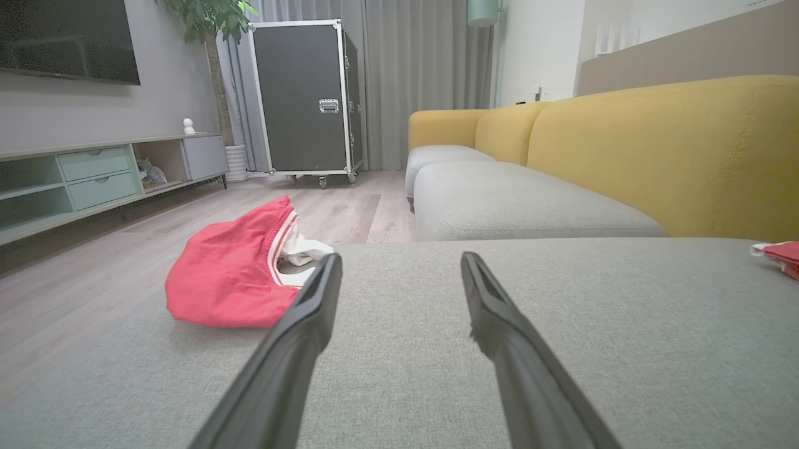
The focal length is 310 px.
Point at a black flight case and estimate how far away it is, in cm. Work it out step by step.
Position in the image: (306, 100)
Endpoints: (301, 21), (310, 175)
Size in pixels = sqrt((310 - 301)^2 + (175 - 21)^2) = 154 px
Physical size: about 118.2 cm
Depth = focal length * physical size / size in pixels = 310 * 118.2 / 154 = 237.9 cm
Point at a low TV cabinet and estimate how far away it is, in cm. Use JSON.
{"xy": [93, 174], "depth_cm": 157.7}
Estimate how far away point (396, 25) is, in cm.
331.4
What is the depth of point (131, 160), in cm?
179.7
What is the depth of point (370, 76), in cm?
348.1
